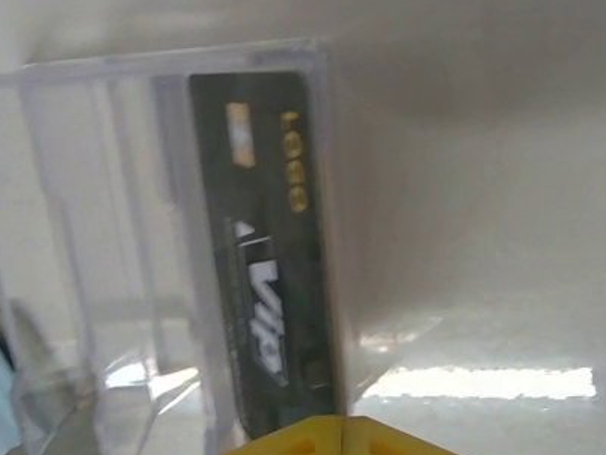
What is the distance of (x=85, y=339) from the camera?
8.06 inches

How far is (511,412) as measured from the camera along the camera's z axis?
15.6 centimetres

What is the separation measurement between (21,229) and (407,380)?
5.27 inches

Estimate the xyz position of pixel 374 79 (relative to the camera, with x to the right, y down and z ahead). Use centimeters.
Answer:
(1.7, -3.6, 14.3)

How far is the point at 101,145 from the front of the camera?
0.584 ft

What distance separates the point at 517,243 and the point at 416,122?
0.04 metres

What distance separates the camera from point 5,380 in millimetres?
211

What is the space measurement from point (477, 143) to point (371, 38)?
0.116 feet

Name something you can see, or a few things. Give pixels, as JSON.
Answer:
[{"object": "black credit card", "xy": [266, 264]}, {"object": "clear plastic box", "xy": [67, 234]}]

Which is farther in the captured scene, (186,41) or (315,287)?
(186,41)

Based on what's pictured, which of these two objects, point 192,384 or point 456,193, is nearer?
point 456,193

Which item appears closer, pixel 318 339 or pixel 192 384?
pixel 318 339

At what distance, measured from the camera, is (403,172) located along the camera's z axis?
147 mm

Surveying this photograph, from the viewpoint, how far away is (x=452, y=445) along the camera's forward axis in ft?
0.55

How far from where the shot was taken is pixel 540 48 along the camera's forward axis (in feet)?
0.42

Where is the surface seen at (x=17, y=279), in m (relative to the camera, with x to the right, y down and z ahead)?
(-0.098, 0.018, 0.208)

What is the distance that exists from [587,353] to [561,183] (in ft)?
0.15

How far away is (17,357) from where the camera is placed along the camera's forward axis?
0.21m
